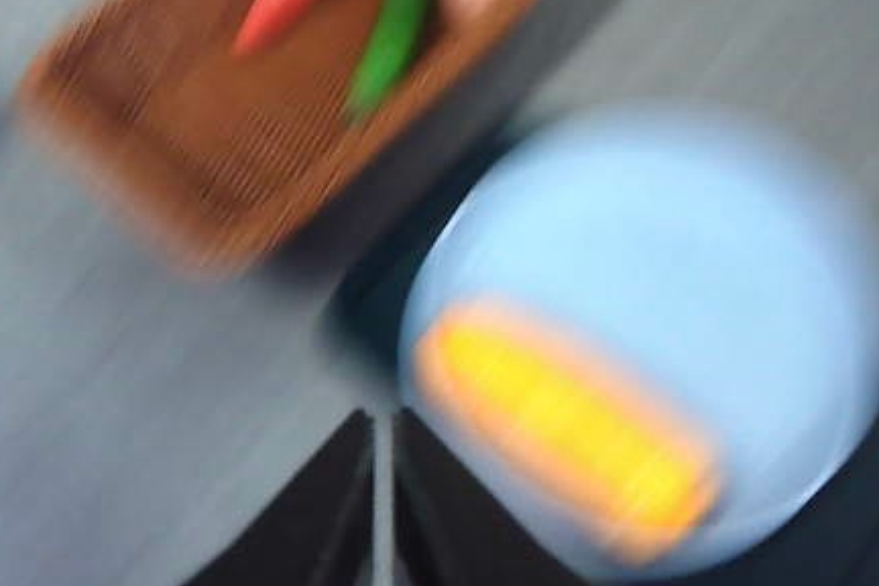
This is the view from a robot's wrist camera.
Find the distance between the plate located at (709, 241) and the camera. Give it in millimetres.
461 mm, roughly.

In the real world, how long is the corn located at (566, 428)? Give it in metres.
0.141 m, roughly.

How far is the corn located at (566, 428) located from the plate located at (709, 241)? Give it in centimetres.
It's about 14.3 cm.

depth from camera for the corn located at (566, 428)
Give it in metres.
Maybe 0.377 m.

